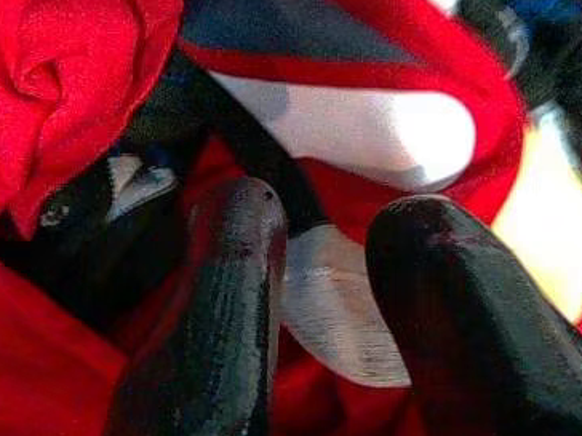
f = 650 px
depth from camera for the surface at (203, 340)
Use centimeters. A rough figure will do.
~6 cm.
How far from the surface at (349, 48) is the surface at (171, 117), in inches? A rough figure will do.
~2 in.
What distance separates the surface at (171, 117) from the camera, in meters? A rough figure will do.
~0.17 m.
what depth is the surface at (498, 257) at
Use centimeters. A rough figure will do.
~8 cm.
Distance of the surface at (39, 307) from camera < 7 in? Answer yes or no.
Yes.
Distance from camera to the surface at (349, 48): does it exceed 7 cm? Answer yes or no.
Yes.
